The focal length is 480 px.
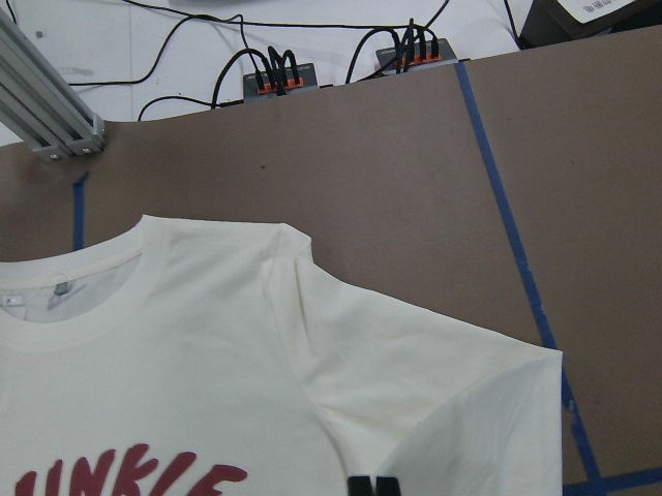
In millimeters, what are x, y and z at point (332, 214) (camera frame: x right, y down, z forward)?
(0, -30, 448)

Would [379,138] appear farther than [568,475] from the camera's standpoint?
Yes

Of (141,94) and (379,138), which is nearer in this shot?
(379,138)

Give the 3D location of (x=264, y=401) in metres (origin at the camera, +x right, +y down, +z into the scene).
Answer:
(-0.055, 0.126, 0.388)

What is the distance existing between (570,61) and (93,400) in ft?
1.81

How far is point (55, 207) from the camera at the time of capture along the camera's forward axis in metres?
0.47

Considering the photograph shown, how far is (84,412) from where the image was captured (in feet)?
1.30

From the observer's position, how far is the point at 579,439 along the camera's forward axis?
367 millimetres

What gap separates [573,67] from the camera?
0.48m

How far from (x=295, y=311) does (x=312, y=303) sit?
0.02 meters

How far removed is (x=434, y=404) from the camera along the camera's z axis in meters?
0.38

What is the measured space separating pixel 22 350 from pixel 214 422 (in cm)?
18.9

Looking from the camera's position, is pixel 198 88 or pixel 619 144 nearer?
pixel 619 144

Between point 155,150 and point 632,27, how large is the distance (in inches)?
21.81

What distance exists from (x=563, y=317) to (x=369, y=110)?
0.872ft

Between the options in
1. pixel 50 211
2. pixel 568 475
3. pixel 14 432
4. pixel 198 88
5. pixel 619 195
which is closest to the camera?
pixel 568 475

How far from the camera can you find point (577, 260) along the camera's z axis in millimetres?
416

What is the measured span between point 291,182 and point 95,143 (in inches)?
7.81

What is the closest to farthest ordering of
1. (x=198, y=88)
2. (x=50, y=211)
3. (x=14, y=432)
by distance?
1. (x=14, y=432)
2. (x=50, y=211)
3. (x=198, y=88)

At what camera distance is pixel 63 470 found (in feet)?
1.25

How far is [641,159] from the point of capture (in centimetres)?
44.5

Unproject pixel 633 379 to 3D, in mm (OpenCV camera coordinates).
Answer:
(240, 106, 379)

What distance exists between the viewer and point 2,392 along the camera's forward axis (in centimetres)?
40.9
